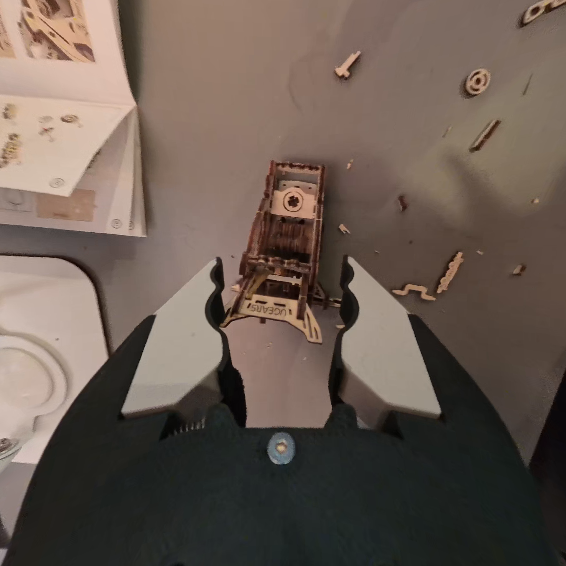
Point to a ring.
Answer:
(477, 82)

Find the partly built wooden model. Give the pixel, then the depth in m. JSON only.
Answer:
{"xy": [288, 242], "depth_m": 0.152}

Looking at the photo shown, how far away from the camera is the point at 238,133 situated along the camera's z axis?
162mm

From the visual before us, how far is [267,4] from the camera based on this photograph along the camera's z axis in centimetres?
14.3

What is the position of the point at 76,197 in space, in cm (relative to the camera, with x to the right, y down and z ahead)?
(-14.3, -5.9, 16.5)

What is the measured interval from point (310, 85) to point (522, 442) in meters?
0.340

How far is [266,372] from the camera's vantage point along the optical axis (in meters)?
0.212

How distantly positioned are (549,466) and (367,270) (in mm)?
256

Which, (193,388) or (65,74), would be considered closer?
(193,388)

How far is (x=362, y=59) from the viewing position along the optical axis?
0.147 meters

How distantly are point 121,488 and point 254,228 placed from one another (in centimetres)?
12.2

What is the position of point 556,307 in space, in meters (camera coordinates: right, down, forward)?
(0.207, 0.018, 0.179)

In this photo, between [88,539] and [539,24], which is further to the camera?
[539,24]

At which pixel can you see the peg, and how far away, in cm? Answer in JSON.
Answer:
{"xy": [346, 65], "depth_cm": 14.5}

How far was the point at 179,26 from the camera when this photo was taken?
0.148 metres

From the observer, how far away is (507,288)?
0.585 ft

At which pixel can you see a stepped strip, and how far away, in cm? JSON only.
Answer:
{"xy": [416, 287], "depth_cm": 17.9}

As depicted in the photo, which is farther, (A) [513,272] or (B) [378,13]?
(A) [513,272]

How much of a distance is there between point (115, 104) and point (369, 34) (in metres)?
0.168

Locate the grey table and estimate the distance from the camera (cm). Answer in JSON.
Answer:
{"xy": [229, 107], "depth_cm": 15.9}

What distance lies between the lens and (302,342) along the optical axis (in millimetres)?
202

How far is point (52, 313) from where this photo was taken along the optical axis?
0.672ft
